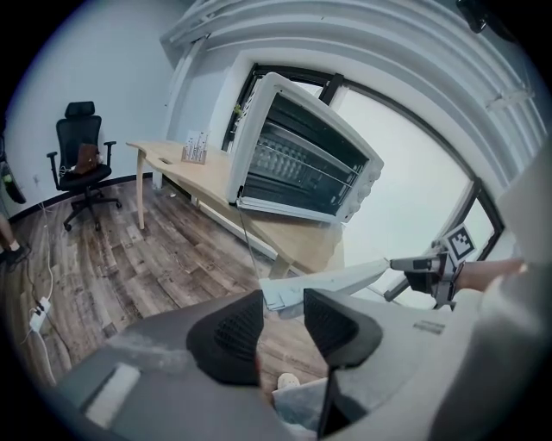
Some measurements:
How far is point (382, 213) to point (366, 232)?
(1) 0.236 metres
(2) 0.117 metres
1
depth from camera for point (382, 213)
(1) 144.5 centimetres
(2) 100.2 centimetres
2
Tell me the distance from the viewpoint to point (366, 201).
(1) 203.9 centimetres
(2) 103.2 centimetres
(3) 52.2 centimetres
2
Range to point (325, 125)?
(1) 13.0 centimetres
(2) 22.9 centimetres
2
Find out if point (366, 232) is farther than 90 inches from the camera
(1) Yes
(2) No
2
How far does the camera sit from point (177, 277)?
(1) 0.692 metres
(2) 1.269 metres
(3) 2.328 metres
1
